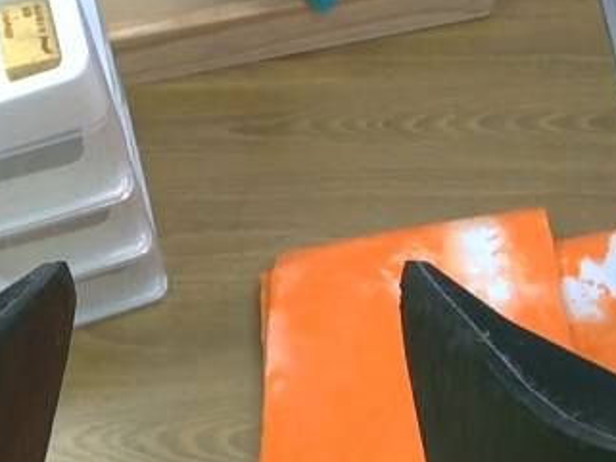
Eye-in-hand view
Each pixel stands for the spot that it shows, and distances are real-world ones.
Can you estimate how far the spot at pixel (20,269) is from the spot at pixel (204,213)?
14 cm
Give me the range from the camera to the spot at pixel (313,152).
52 cm
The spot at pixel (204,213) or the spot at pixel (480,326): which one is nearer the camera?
The spot at pixel (480,326)
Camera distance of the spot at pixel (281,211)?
50 cm
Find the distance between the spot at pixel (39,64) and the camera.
28 cm
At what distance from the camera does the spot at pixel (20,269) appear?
38 cm
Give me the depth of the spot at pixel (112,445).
43 cm
